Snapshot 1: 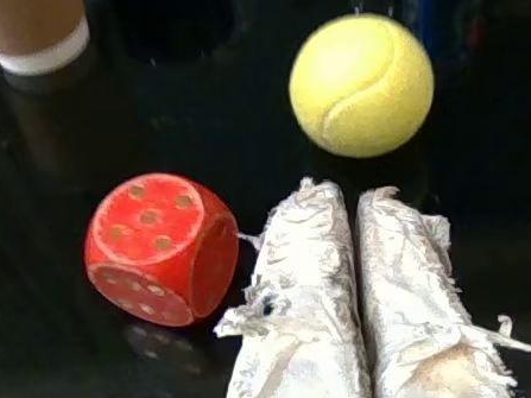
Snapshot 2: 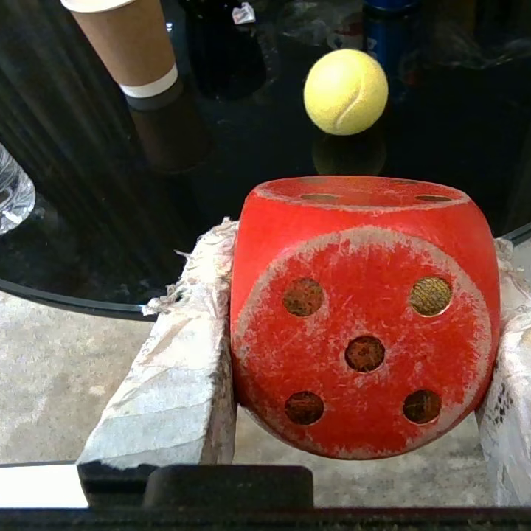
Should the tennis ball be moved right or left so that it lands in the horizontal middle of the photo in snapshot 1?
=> Left
